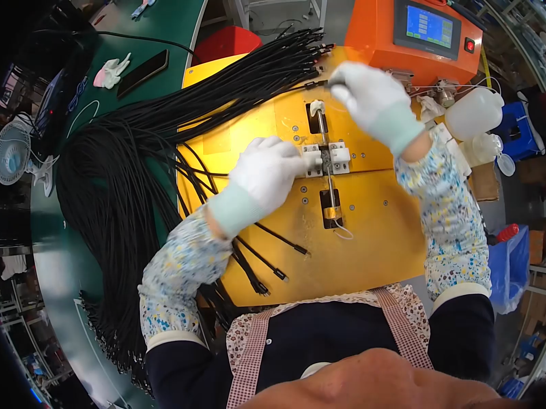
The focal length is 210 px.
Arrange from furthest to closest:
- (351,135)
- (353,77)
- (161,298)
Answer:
(351,135) → (161,298) → (353,77)

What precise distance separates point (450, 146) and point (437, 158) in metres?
0.158

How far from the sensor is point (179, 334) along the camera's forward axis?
205 millimetres

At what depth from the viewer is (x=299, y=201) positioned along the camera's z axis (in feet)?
1.045

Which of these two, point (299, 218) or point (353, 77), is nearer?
point (353, 77)

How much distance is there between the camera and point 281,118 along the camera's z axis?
33.2cm

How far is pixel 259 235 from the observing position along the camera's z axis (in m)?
0.322

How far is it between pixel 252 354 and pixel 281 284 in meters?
0.130

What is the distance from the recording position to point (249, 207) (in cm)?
22.5

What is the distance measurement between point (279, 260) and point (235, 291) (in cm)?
9.0

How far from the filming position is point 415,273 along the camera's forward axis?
310 millimetres

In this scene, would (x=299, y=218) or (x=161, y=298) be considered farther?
(x=299, y=218)

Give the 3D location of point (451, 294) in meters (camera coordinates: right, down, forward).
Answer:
(0.209, 0.108, 0.164)

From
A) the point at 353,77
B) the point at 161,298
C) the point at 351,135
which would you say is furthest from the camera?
the point at 351,135

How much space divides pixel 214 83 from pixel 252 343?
0.409 meters

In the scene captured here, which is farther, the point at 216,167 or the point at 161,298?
the point at 216,167

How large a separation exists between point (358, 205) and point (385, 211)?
0.165 ft

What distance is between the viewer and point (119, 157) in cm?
33.6

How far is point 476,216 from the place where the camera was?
0.173m

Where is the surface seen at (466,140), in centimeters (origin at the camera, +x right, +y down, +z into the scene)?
(38.1, -13.6, 26.9)

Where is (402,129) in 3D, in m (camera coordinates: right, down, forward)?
(0.129, -0.078, 0.173)

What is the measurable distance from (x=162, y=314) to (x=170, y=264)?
0.224ft

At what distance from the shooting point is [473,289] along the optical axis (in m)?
0.143
